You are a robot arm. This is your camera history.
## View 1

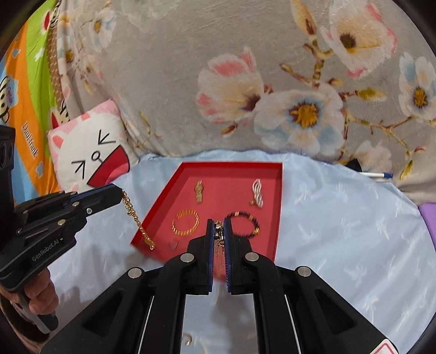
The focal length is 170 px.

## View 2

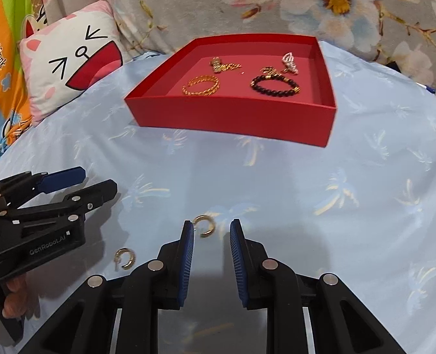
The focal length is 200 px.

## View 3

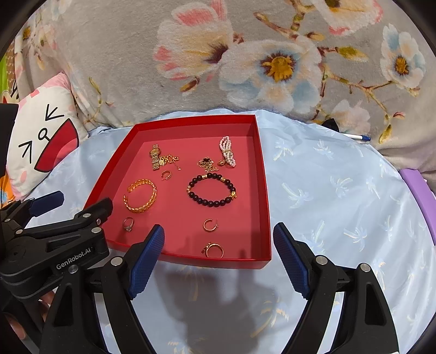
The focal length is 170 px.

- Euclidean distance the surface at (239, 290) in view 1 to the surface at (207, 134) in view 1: 44.5cm
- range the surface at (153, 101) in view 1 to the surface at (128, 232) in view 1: 36.5cm
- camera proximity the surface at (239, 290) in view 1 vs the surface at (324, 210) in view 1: the surface at (239, 290) in view 1
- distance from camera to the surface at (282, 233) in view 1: 27.6cm
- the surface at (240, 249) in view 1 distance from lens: 8.8cm
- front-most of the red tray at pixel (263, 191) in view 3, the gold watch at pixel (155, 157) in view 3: the red tray
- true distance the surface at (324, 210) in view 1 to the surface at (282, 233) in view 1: 9.8cm
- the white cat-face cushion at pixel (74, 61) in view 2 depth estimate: 37.9cm
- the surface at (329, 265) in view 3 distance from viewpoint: 6.1cm
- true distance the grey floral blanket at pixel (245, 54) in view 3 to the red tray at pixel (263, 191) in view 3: 26.3cm
